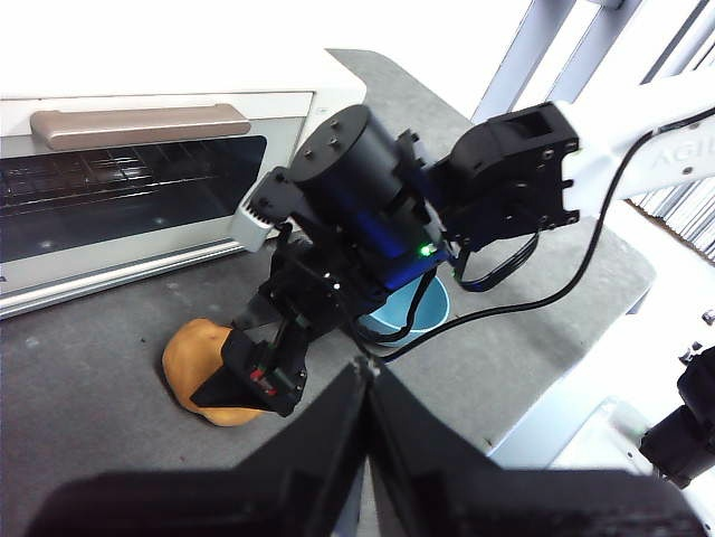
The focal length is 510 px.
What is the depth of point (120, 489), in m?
0.055
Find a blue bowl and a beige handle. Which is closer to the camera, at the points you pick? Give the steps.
Blue bowl: pixel (398, 307), depth: about 56.1 cm
Beige handle: pixel (65, 131), depth: about 28.6 cm
Comparison: 28.6 < 56.1
Closer: beige handle
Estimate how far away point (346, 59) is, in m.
1.067
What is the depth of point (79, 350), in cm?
40.3
